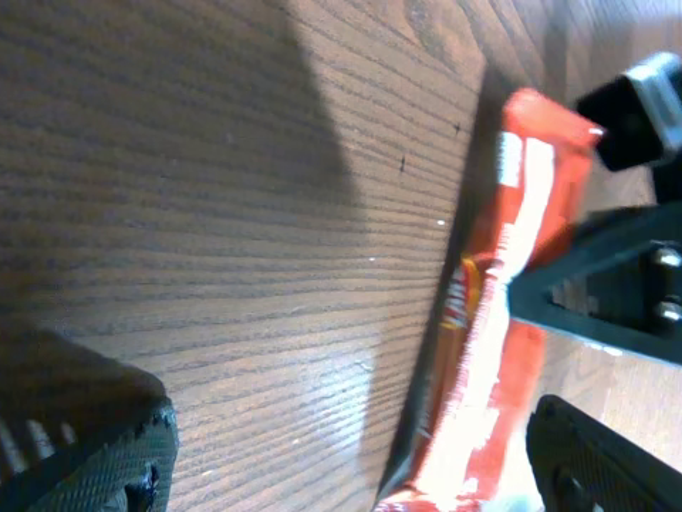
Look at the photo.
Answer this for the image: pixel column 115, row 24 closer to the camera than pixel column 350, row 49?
Yes
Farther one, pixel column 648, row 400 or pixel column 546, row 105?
pixel column 648, row 400
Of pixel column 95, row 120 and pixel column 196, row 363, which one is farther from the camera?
pixel column 196, row 363
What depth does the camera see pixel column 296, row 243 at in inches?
4.8
